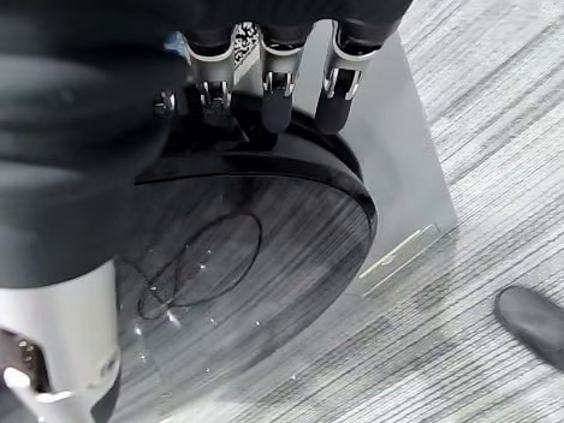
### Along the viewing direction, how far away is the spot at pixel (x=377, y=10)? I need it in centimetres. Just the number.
8.7

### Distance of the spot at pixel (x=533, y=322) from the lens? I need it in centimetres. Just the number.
52.3

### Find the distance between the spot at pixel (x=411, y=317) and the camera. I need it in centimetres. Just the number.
60.1

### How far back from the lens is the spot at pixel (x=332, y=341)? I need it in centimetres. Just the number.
65.1

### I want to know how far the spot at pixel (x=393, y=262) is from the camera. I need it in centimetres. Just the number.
62.3

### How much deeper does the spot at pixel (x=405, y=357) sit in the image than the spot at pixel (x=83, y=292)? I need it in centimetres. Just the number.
52.8

